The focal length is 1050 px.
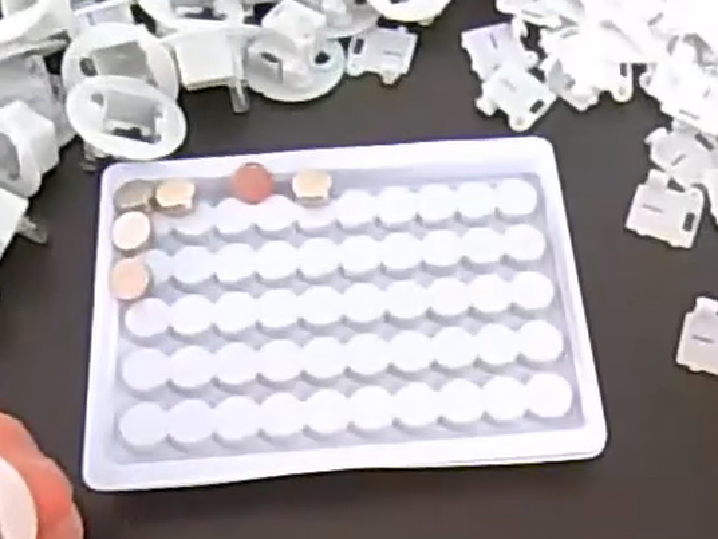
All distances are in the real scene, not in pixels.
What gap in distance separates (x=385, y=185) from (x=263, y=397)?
0.238ft

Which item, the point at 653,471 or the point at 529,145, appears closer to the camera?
the point at 653,471

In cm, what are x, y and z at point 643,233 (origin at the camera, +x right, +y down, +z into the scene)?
(8.4, -1.1, 30.5)

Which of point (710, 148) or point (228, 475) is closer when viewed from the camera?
point (228, 475)

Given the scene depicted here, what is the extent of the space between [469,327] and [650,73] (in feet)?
0.360

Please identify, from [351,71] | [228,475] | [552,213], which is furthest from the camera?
[351,71]

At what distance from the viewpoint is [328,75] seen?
33.3cm

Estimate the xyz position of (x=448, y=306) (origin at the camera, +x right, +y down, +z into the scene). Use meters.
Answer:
(0.024, 0.010, 0.286)

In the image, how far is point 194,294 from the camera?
0.290 meters

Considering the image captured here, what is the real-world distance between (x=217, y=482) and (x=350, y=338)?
0.166 ft

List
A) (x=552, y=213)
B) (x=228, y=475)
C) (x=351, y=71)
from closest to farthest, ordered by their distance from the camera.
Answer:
(x=228, y=475)
(x=552, y=213)
(x=351, y=71)

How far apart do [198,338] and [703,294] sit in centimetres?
14.2

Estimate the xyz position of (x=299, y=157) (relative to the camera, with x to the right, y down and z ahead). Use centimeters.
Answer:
(-1.7, -3.2, 30.6)

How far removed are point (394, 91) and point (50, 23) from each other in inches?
4.09

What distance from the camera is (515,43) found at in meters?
0.340

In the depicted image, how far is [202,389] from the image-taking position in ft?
0.904

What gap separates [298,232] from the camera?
0.299 metres

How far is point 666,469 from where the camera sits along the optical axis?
271mm

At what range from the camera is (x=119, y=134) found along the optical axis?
0.303 m

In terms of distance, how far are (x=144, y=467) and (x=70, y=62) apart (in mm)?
126

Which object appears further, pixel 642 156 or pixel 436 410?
pixel 642 156

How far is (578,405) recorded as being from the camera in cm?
27.1

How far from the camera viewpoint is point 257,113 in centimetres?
32.9
